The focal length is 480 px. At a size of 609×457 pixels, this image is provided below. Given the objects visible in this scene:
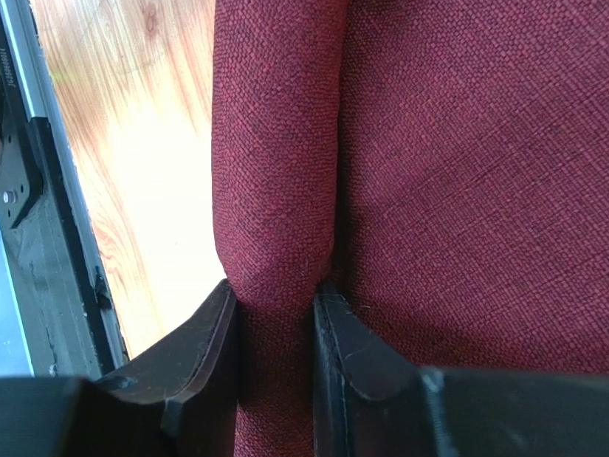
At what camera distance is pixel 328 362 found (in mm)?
87

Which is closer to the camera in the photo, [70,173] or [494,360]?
[494,360]

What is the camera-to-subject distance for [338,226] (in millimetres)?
144

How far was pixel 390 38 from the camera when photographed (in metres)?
0.125

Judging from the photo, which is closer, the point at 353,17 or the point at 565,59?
the point at 565,59

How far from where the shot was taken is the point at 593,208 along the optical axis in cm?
10.1

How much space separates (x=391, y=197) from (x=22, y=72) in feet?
1.027

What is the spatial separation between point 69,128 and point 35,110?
6.3 cm

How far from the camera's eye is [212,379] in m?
0.084

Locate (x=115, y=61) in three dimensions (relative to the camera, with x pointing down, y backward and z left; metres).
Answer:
(-0.085, -0.237, 0.096)

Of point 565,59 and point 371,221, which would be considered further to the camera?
point 371,221

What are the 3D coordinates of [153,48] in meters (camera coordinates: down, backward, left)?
(-0.082, -0.213, 0.069)

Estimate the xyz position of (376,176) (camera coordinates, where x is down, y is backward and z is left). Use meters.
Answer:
(-0.014, -0.132, -0.020)

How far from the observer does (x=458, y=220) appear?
0.119 metres

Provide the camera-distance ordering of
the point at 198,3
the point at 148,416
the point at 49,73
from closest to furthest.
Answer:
the point at 148,416
the point at 198,3
the point at 49,73

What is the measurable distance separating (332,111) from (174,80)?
105 millimetres

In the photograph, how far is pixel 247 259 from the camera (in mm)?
123

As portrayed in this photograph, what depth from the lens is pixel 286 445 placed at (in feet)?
0.426

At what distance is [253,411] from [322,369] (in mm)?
40

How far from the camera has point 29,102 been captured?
12.66 inches

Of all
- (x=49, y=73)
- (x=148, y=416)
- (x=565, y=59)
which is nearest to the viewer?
(x=148, y=416)

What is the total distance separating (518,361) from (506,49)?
2.80 inches

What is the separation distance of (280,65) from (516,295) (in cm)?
7.8
